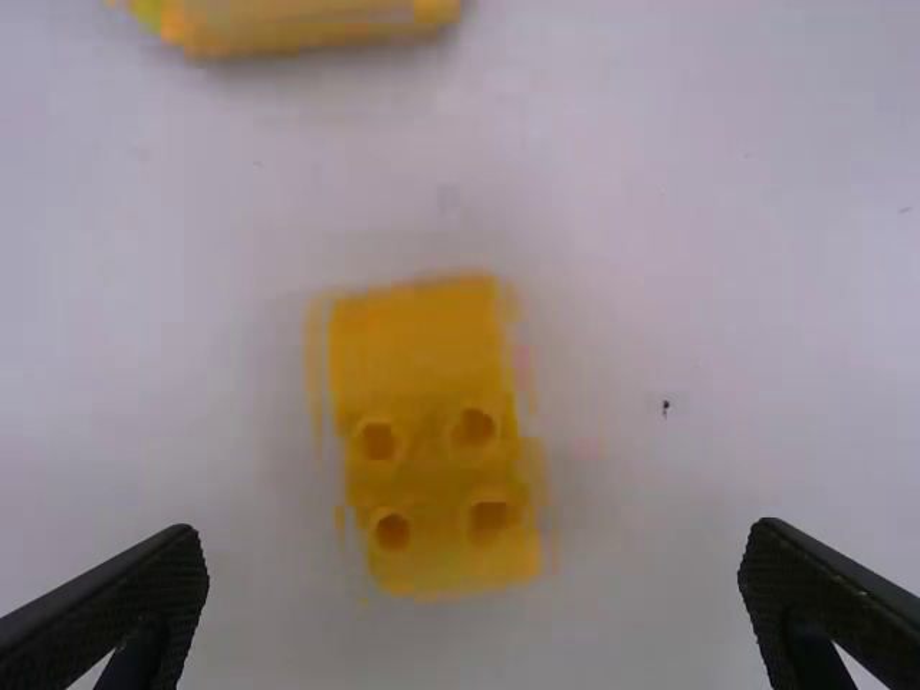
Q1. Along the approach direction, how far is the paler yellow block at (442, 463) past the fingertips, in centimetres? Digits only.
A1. 0.8

